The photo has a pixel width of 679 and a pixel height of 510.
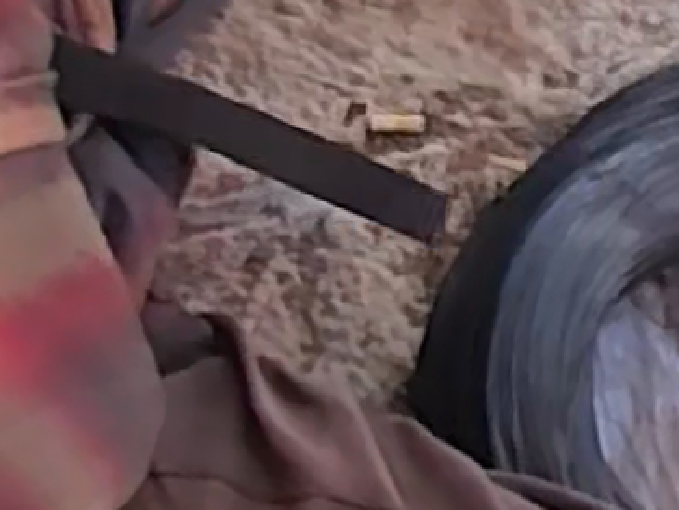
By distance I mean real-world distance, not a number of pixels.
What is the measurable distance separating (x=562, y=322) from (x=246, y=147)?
0.22 m

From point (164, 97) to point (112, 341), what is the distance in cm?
11.7

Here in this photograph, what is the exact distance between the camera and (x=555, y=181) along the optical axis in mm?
706

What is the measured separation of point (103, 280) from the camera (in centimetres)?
44.0

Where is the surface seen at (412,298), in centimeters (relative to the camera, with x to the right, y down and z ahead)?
(4.0, 2.4, 76.4)

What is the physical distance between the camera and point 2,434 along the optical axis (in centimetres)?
37.2

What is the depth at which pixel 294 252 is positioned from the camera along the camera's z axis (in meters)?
0.77

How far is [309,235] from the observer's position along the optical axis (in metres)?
0.77

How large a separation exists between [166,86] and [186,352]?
9.7 centimetres

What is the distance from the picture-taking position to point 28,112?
404 millimetres

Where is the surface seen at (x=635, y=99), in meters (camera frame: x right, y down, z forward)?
(0.154, -0.081, 0.710)

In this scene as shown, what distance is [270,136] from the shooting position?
0.54 m

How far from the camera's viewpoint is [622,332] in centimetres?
74.0

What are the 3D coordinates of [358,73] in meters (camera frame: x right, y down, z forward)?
(0.011, -0.104, 0.794)

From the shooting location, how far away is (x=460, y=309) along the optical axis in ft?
2.32

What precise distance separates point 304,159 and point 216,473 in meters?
0.15
